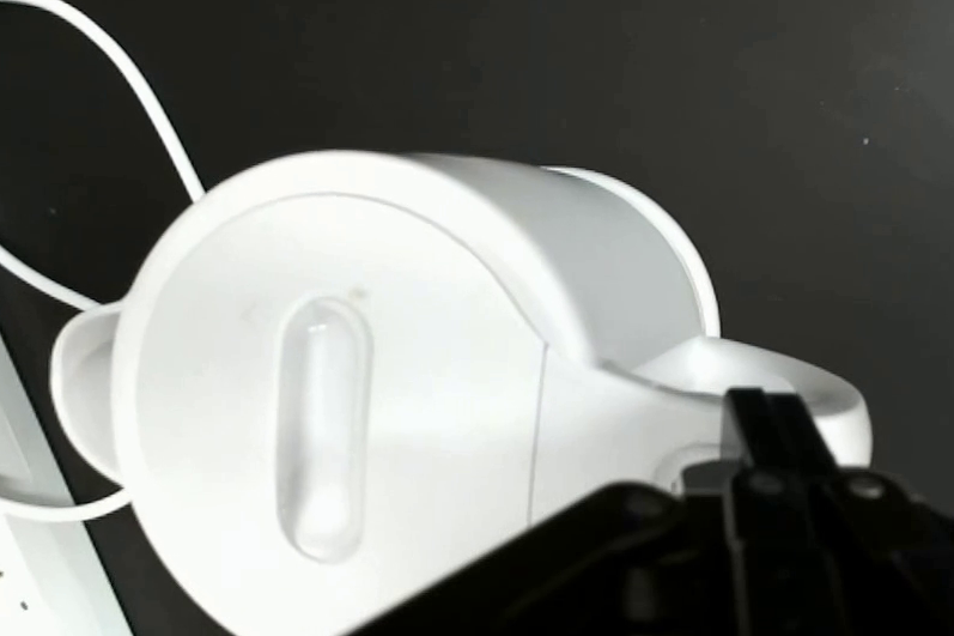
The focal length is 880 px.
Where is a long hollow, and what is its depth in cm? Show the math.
Position in the image: (322, 446)
Edge pixels: (314, 559), (329, 298)
Apparent size = sqrt((329 - 314)**2 + (559 - 298)**2) = 261 px
Real size ~ 6.0 cm
Distance from the camera = focal length * real size / apparent size = 880 * 6.0 / 261 = 20.2 cm
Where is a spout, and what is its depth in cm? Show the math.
Position in the image: (85, 395)
Edge pixels: (84, 312), (87, 462)
Apparent size = sqrt((87 - 84)**2 + (462 - 312)**2) = 150 px
Real size ~ 3.7 cm
Distance from the camera = focal length * real size / apparent size = 880 * 3.7 / 150 = 21.7 cm
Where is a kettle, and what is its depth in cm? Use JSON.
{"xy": [426, 371], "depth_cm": 18.6}
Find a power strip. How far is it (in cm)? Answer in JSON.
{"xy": [17, 431], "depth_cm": 42.5}
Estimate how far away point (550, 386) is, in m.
0.182
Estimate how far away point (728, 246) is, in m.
0.347
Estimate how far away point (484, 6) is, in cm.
35.5
